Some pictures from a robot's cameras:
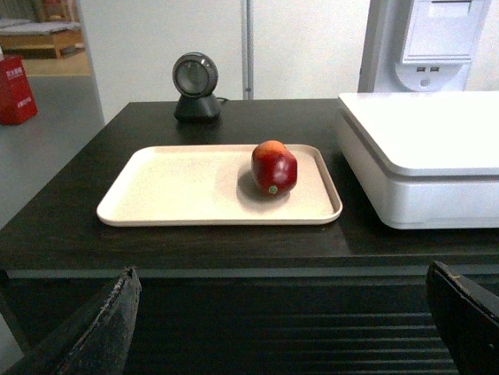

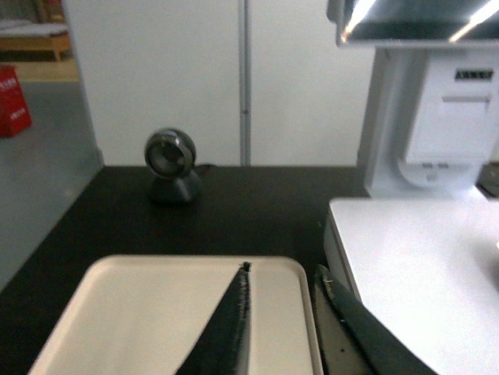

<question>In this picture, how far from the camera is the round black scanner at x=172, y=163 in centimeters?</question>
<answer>62.5 cm</answer>
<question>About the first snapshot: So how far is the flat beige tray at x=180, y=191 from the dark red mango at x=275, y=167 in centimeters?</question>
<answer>14.1 cm</answer>
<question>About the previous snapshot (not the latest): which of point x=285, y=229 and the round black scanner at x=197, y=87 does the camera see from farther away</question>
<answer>the round black scanner at x=197, y=87</answer>
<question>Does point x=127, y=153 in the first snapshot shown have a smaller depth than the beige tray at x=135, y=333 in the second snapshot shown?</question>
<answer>no</answer>
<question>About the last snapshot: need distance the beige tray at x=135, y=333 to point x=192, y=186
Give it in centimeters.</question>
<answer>30.3 cm</answer>
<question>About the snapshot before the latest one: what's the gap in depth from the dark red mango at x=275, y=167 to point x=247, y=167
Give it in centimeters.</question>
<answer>10.6 cm</answer>
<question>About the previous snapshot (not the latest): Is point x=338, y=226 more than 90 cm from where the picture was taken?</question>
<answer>no</answer>
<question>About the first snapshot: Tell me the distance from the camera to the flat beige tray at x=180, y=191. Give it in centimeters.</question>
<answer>49.3 cm</answer>
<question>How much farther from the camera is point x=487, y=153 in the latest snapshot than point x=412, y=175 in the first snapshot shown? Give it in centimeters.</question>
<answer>15.6 cm</answer>
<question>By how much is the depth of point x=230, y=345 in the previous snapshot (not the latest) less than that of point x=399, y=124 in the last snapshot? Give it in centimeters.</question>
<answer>10.5 cm</answer>
